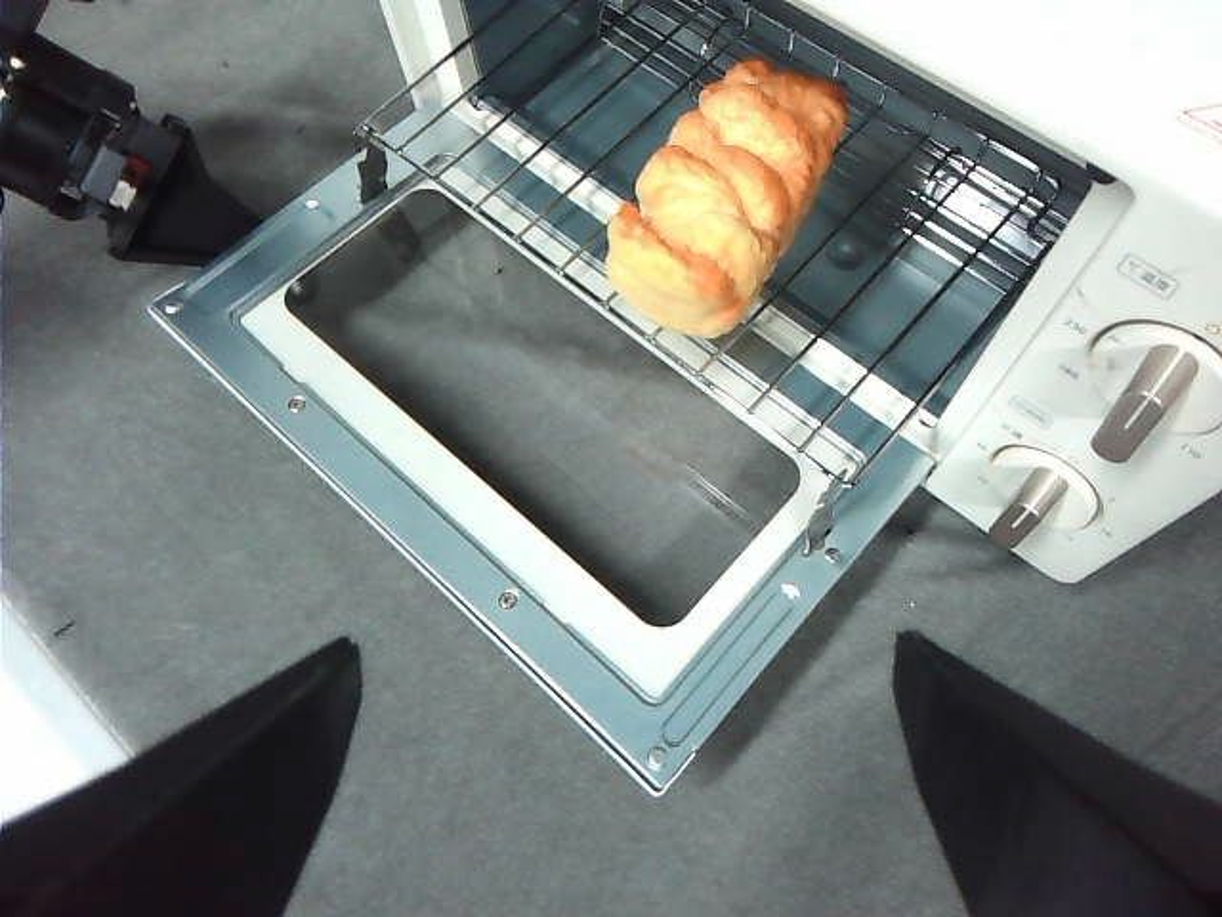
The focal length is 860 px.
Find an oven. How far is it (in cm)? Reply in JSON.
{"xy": [638, 497], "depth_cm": 37.8}
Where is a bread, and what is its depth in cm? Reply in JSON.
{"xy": [728, 190], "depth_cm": 29.1}
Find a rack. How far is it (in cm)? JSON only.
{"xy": [537, 123], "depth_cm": 42.8}
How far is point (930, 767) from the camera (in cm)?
10.9
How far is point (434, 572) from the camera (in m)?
0.327
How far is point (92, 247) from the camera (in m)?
0.441
